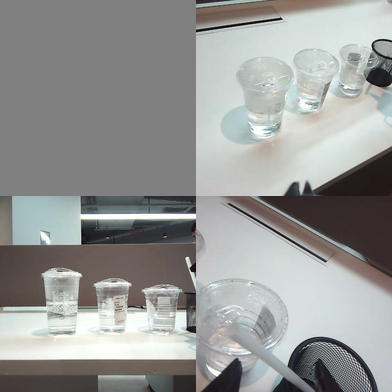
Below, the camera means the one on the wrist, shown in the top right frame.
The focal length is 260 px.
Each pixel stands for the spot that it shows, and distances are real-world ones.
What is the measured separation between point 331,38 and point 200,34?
38.7 centimetres

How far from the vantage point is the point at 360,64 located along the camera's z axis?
569mm

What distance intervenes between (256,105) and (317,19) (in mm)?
552

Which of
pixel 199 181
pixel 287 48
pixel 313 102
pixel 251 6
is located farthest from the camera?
pixel 251 6

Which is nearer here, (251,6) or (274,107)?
(274,107)

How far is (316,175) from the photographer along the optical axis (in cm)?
48.6

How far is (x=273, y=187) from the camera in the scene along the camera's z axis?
46.6 centimetres

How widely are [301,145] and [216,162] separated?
0.16m

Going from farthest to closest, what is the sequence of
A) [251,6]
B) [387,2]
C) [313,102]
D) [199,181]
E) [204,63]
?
[387,2]
[251,6]
[204,63]
[313,102]
[199,181]

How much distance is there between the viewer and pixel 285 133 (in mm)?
549

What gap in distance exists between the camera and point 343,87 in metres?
0.64

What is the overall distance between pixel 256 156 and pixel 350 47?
32.7 centimetres

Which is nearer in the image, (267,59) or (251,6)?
(267,59)

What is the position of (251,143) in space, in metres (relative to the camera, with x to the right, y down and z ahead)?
(-0.082, 0.089, 0.527)

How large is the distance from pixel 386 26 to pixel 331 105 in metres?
0.49

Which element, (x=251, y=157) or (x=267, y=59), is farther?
(x=251, y=157)

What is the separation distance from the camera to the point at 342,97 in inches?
25.19

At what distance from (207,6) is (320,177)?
68.5 centimetres

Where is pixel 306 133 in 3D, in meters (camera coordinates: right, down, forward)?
(0.026, 0.077, 0.551)

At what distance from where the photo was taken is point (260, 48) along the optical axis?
0.75 m

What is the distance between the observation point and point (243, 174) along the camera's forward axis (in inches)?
18.87

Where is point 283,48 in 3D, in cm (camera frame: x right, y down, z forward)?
(-3.2, -14.6, 76.2)

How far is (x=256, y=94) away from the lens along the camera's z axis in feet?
1.42
